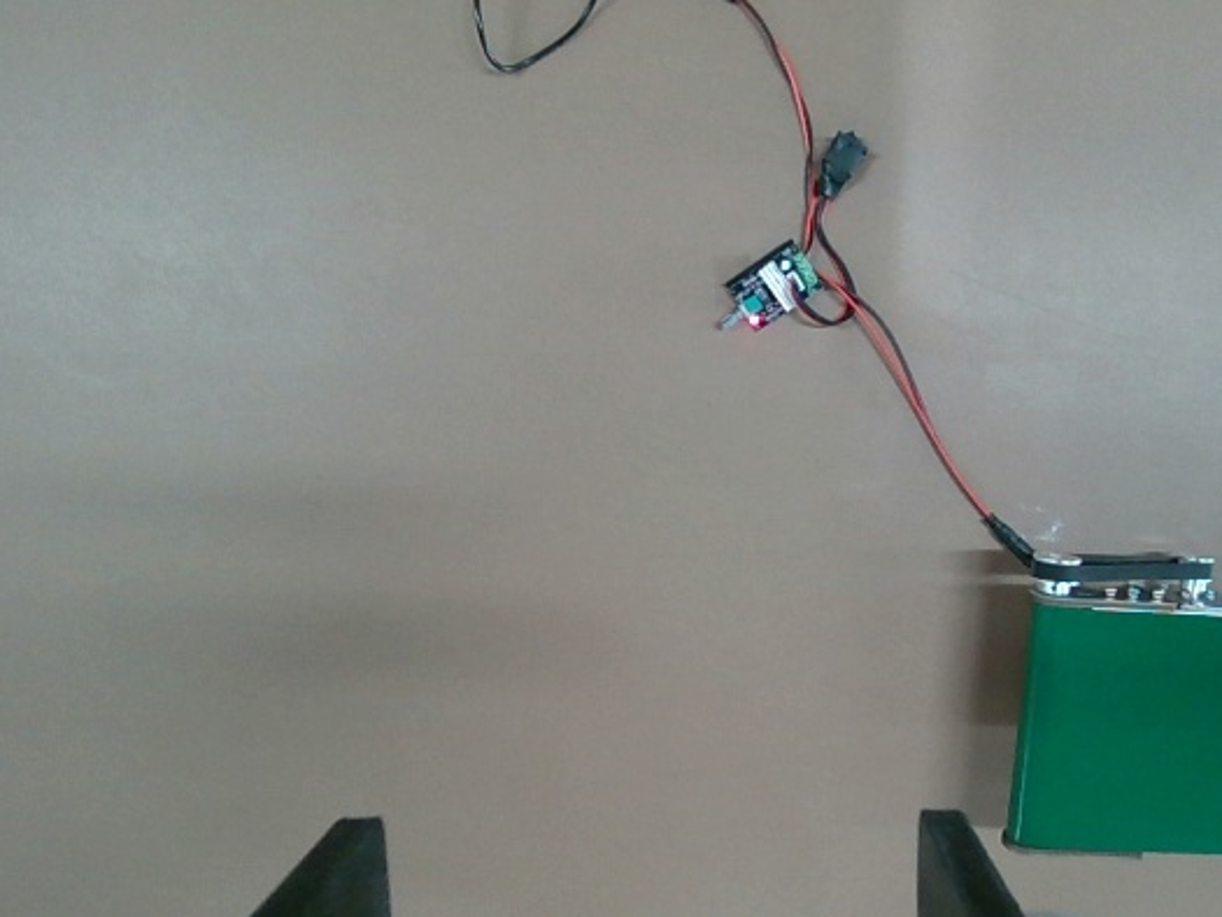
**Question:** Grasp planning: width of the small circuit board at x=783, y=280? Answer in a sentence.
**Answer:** I'd estimate 0.035 m.

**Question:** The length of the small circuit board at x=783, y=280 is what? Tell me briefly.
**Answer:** 0.064 m or so.

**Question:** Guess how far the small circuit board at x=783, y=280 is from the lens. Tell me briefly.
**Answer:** 0.544 m or so.

